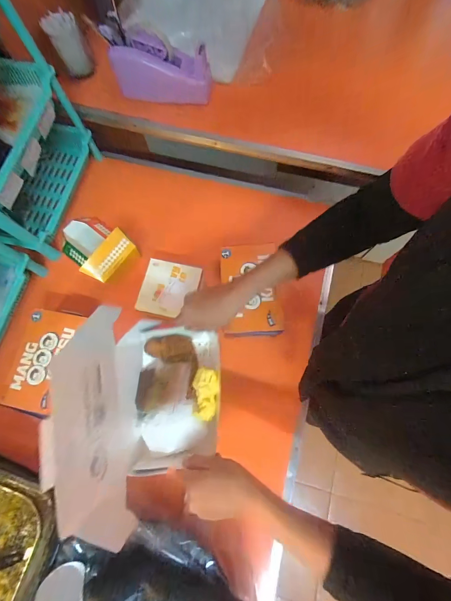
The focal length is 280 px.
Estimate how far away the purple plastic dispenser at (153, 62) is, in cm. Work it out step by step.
Opposite edges: (109, 60), (211, 76)
Physical size: about 21.3 cm
Size in the image = sqrt((211 - 109)^2 + (76 - 60)^2) = 103 px
Distance = focal length * physical size / size in the image = 280 * 21.3 / 103 = 57.9 cm
